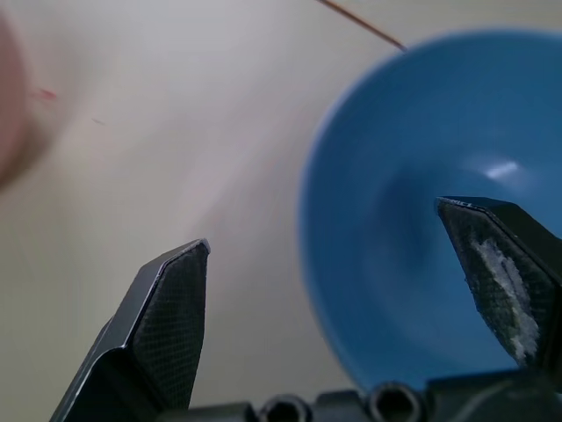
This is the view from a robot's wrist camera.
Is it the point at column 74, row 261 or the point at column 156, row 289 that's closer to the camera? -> the point at column 156, row 289
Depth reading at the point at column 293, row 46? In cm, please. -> 16.5 centimeters
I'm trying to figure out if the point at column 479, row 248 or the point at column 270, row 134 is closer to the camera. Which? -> the point at column 479, row 248
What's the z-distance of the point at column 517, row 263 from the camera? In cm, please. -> 6.9 centimeters
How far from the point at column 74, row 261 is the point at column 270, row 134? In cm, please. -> 9.2 centimeters
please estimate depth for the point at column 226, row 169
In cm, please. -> 14.3 centimeters
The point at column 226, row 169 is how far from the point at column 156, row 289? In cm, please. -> 7.8 centimeters
